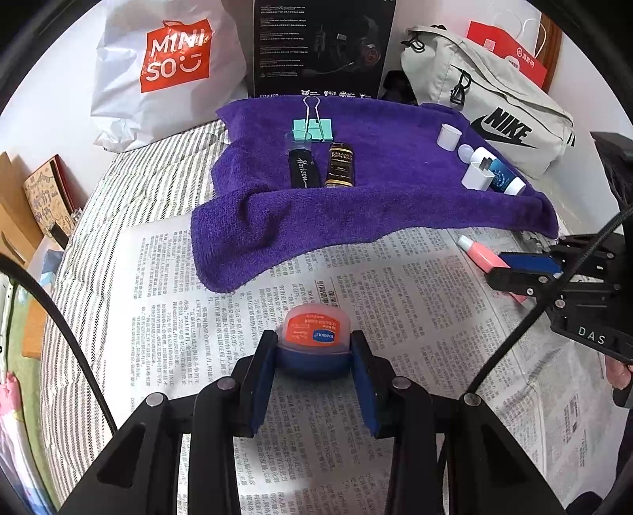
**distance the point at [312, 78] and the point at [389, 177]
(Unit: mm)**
238 millimeters.

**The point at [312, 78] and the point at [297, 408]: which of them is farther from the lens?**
The point at [312, 78].

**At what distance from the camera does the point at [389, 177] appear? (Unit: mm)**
207 millimeters.

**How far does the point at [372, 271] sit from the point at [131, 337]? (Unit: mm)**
162 millimeters.

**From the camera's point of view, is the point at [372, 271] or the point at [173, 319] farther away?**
The point at [372, 271].

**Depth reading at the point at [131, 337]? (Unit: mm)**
116 millimeters.

